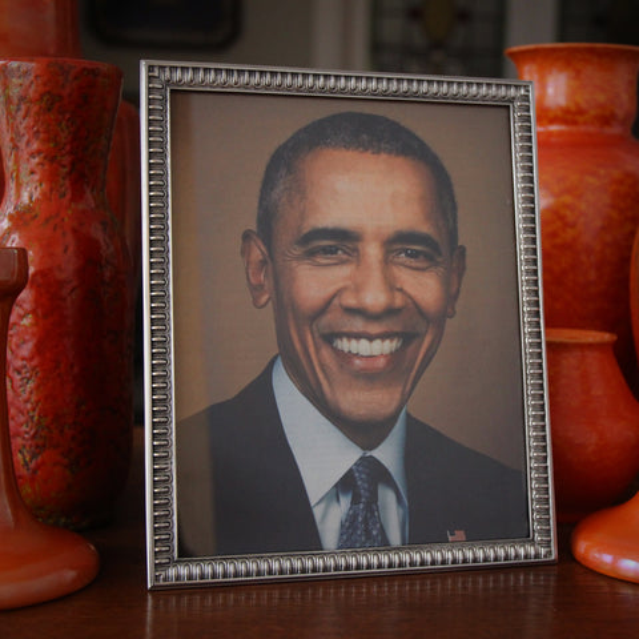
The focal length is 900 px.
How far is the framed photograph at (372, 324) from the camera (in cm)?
47.2
